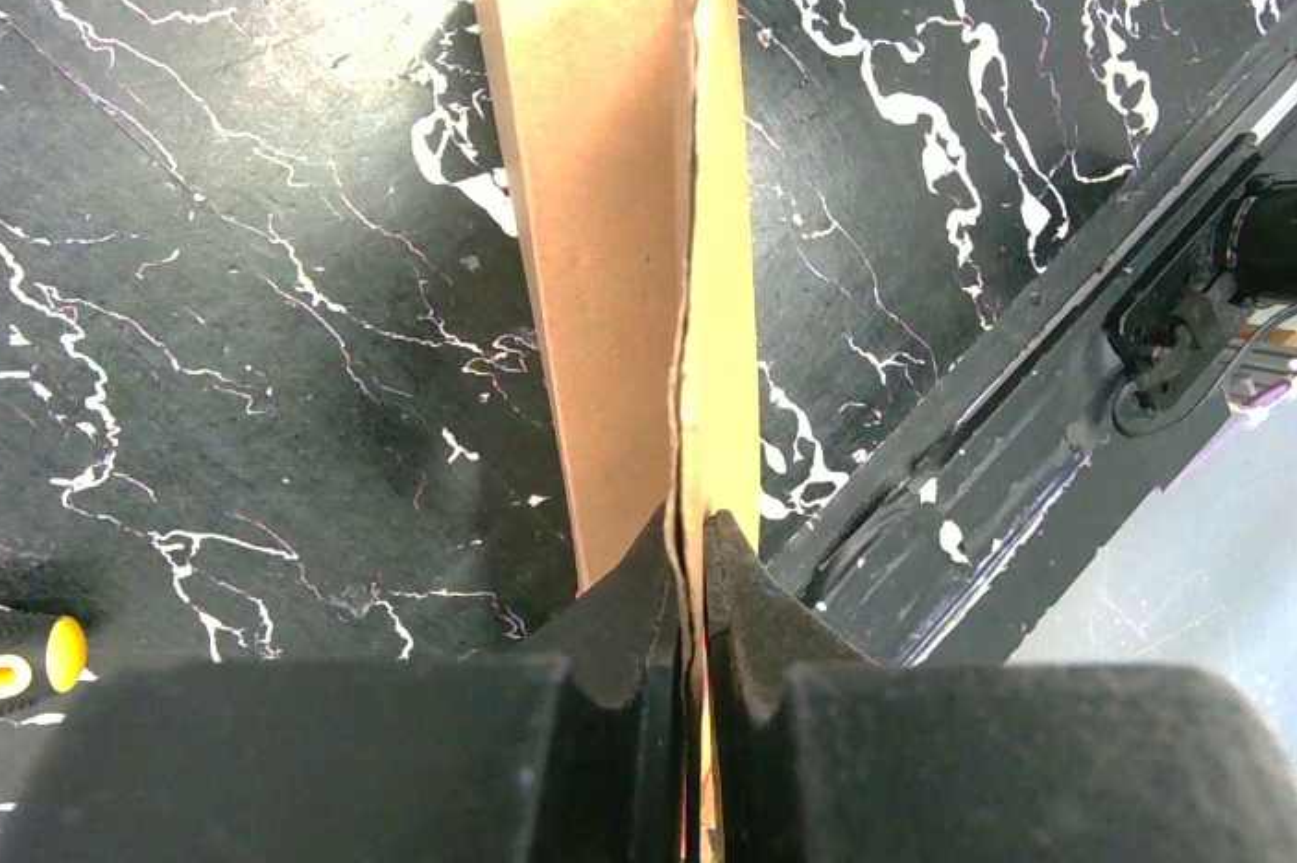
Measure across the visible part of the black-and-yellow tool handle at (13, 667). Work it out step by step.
Physical span ≈ 2.6 cm
Edge pixels: (13, 613), (13, 709)
Span in pixels = 709 − 613 = 96 px
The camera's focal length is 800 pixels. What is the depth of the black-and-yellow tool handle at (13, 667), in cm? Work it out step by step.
Distance = focal length × physical span / span in pixels = 800 × 2.6 / 96 = 21.7 cm
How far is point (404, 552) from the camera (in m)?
0.277
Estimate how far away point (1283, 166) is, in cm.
41.3
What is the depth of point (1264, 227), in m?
0.386
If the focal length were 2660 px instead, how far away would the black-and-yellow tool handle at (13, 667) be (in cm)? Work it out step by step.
Distance = focal length × physical span / span in pixels = 2660 × 2.6 / 96 = 72.0 cm
